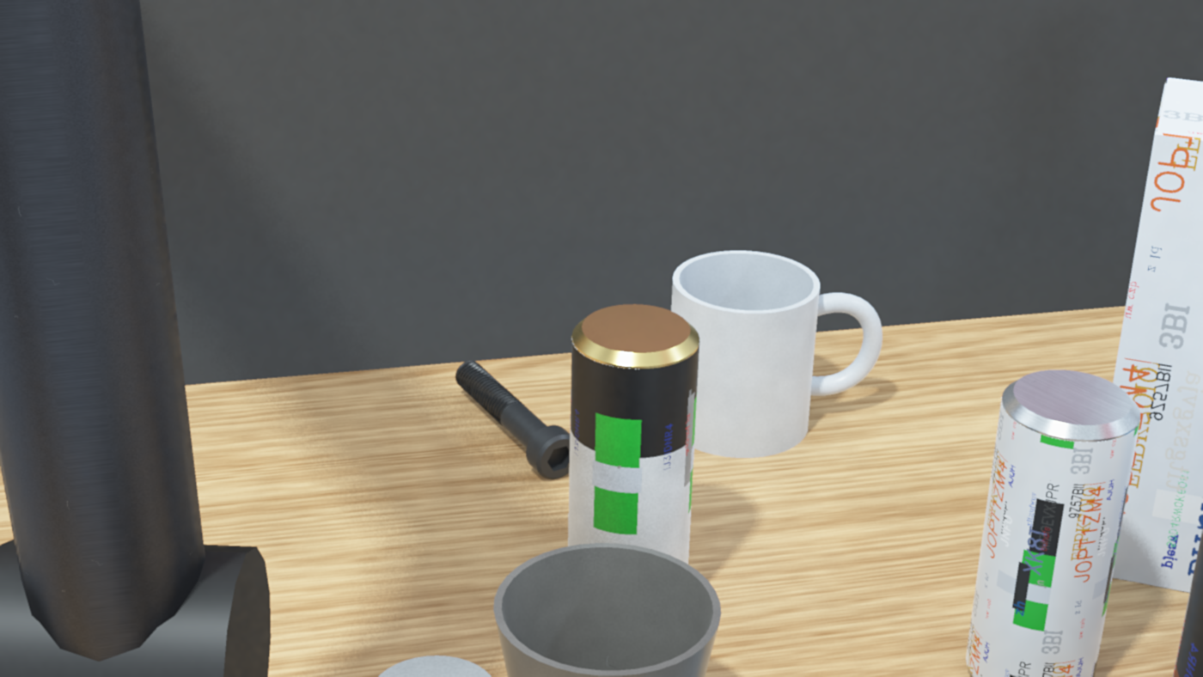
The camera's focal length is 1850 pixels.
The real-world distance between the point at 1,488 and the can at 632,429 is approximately 13.2in.
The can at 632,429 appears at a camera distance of 29.8in.
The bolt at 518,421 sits 36.5in from the camera.
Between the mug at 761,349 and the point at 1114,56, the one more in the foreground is the mug at 761,349.
